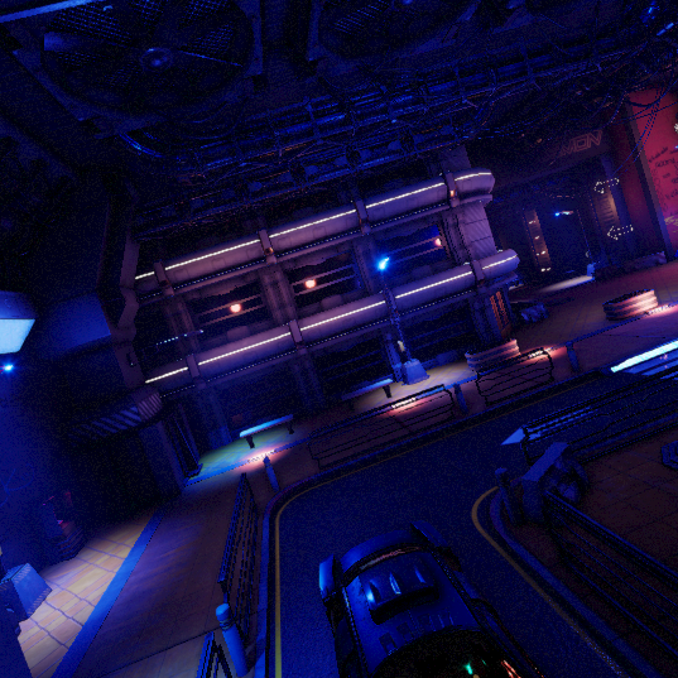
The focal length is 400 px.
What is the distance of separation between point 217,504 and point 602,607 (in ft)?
35.0

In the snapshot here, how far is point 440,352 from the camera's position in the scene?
21926mm

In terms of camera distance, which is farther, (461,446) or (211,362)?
(211,362)

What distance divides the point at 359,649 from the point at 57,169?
1560 cm

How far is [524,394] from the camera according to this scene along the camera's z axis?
14.1 metres

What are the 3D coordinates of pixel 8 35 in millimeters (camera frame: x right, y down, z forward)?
(-5980, -5475, 6840)

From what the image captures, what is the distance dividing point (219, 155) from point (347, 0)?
5.32m

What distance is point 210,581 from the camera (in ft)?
30.0

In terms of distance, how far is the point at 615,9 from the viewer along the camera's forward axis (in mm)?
16379

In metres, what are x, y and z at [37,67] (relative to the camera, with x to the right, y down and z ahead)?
(-6.16, -5.54, 7.77)

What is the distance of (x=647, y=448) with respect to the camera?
8963 millimetres

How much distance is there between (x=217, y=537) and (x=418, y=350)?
14.0 m

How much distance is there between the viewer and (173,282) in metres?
18.7

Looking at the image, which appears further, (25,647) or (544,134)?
(544,134)

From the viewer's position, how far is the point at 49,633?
29.8ft

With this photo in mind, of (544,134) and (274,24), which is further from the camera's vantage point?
(544,134)

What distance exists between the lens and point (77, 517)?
13404 mm

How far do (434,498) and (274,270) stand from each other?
44.3 ft

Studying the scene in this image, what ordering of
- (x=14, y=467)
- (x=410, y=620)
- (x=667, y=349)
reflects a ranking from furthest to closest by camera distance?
(x=667, y=349), (x=14, y=467), (x=410, y=620)

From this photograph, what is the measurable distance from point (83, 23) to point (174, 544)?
12.7m

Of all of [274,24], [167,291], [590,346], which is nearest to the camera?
[274,24]

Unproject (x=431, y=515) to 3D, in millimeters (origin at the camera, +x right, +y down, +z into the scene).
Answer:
(2047, 3952, 9338)

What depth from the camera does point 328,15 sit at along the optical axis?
9.75 meters
